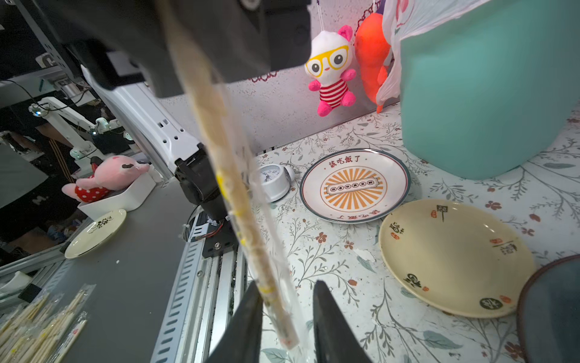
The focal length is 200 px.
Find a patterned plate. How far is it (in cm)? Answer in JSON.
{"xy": [355, 184], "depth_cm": 40.1}
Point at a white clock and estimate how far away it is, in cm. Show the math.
Location: (276, 175)
Edges: (273, 163), (283, 196)
Span in the image = sqrt((283 - 273)**2 + (196 - 163)**2) = 34 px
Physical span ~ 7.9 cm
Depth = focal length * physical span / span in the image = 200 * 7.9 / 34 = 46.5 cm
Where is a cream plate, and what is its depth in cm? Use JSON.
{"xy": [458, 257], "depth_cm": 25.3}
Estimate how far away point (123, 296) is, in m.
0.38
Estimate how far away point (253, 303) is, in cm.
7.9
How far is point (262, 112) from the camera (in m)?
0.67
